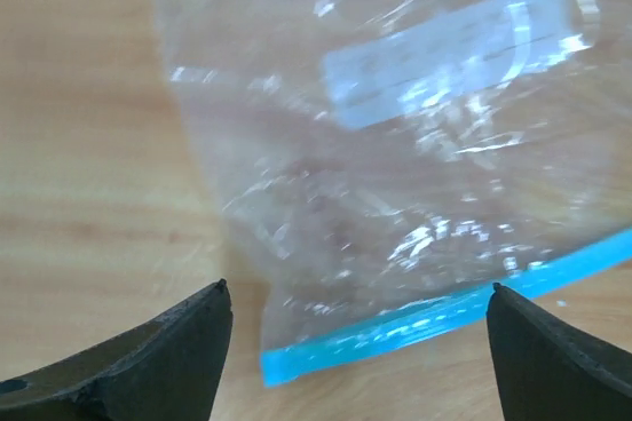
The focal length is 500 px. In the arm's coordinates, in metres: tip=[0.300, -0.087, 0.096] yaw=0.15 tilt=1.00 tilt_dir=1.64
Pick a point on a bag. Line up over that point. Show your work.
Bag: pixel (419, 130)
Going straight down, the gripper lands at: (336, 293)
Error right in the picture ≈ 0.039 m
Error up in the picture ≈ 0.080 m
Picture right, in the arm's axes = (cos(yaw), sin(yaw)) = (cos(0.15), sin(0.15)) = (0.989, 0.149)
Picture up, in the arm's axes = (-sin(yaw), cos(yaw)) = (-0.149, 0.989)
Move = error right * picture right + error up * picture up = 0.039 * (0.989, 0.149) + 0.080 * (-0.149, 0.989) = (0.027, 0.085) m
Goal = tip + move = (0.300, -0.087) + (0.027, 0.085) = (0.327, -0.002) m
Length of the move = sqrt(0.027^2 + 0.085^2) = 0.089 m
Lined up to begin with (within 0.02 m)? 0.089 >= 0.02, so no
